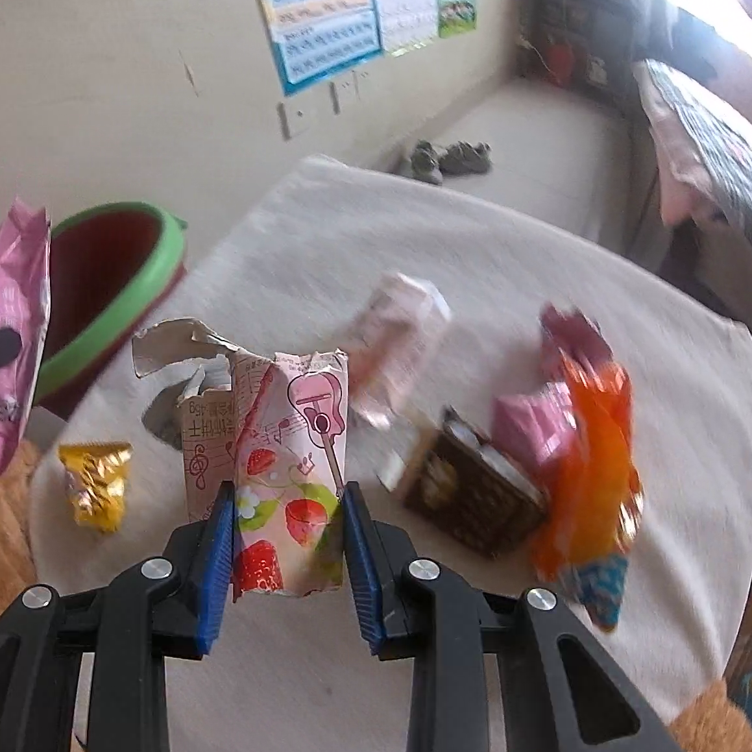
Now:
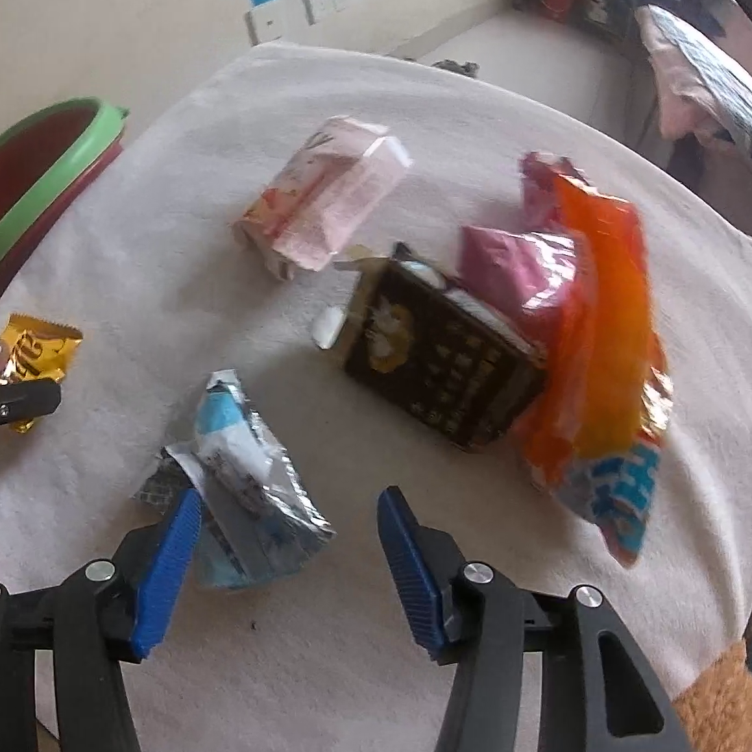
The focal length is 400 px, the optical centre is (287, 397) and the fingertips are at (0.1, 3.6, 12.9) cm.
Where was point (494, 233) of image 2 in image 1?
[518, 399]
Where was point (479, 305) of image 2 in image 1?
[503, 460]
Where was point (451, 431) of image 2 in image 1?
[481, 548]
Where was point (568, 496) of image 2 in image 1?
[561, 589]
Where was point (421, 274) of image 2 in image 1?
[463, 438]
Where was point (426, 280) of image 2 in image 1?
[466, 443]
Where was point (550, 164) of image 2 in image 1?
[565, 319]
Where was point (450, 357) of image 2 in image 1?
[482, 500]
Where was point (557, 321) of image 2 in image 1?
[560, 468]
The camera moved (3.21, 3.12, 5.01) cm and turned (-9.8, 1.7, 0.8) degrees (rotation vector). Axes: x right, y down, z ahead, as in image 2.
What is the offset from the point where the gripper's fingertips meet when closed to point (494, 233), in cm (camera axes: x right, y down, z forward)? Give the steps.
Match in image 1: (518, 399)
Lens distortion: too large to triangulate
Estimated depth ≈ 12.3 cm
Right of the camera ≈ 7.6 cm
Down from the camera ≈ -6.0 cm
From the fingertips = (right, down, depth) - fingertips = (7.6, -6.0, 12.3) - (0.1, 3.6, 12.9) = (7.5, -9.6, -0.6) cm
Between the fingers? no
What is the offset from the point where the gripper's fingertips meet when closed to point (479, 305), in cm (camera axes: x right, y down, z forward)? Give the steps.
Match in image 1: (503, 460)
Lens distortion: too large to triangulate
Estimated depth ≈ 12.2 cm
Right of the camera ≈ 6.5 cm
Down from the camera ≈ -3.1 cm
From the fingertips = (right, down, depth) - fingertips = (6.5, -3.1, 12.2) - (0.1, 3.6, 12.9) = (6.4, -6.7, -0.7) cm
Between the fingers? no
